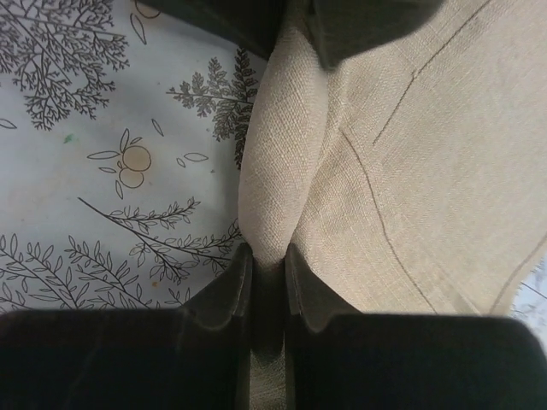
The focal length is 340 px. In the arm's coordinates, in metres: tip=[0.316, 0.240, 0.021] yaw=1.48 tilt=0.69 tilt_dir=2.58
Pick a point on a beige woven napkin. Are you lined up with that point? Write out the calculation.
Beige woven napkin: pixel (397, 164)
Going straight down, the gripper lands at: (266, 246)
Error right in the picture ≈ 0.069 m
Error up in the picture ≈ 0.034 m
Picture right, in the arm's axes = (cos(yaw), sin(yaw)) = (cos(1.48), sin(1.48)) = (0.091, 0.996)
Picture up, in the arm's axes = (-sin(yaw), cos(yaw)) = (-0.996, 0.091)
Move = error right * picture right + error up * picture up = 0.069 * (0.091, 0.996) + 0.034 * (-0.996, 0.091) = (-0.028, 0.072) m
New position = tip + move = (0.316, 0.240) + (-0.028, 0.072) = (0.288, 0.312) m
Distance to move = sqrt((-0.028)^2 + 0.072^2) = 0.077 m
Lined up (within 0.02 m)? 0.077 >= 0.02, so no
